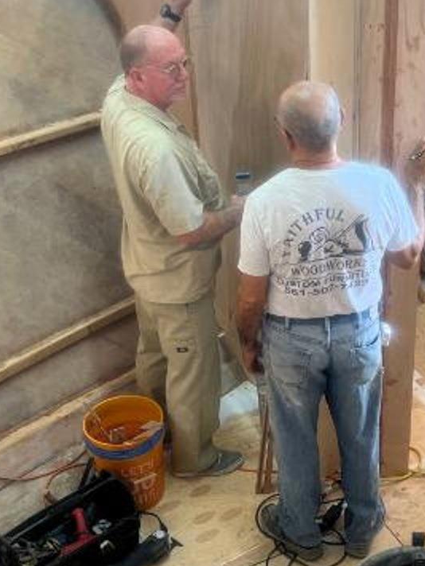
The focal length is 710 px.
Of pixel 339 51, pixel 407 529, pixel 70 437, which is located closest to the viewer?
pixel 339 51

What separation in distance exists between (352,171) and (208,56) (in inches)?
42.9

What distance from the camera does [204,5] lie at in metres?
2.77

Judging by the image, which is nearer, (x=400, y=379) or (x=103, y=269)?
(x=400, y=379)

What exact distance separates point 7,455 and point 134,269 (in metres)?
0.97

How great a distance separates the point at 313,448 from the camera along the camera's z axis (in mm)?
2461

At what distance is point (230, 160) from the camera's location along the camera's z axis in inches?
119

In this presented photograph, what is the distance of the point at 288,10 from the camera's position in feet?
7.50

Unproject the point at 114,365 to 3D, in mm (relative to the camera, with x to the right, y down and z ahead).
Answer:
(-467, 393, 3429)

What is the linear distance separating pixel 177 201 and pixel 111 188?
107 cm

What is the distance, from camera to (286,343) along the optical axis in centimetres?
227

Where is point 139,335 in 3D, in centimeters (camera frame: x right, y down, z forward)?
(-35, 25, 343)

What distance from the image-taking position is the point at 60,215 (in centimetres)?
332

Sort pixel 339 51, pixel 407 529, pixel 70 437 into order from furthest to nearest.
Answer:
pixel 70 437 > pixel 407 529 > pixel 339 51

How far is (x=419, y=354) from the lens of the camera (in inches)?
147

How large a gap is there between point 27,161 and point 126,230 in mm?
735

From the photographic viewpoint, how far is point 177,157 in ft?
8.22

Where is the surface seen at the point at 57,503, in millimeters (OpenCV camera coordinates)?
(-571, 816, 2660)

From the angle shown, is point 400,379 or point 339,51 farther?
point 400,379

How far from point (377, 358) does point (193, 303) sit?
31.5 inches

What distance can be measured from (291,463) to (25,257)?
151 cm

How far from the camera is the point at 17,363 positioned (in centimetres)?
308

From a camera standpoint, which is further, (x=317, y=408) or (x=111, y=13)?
(x=111, y=13)
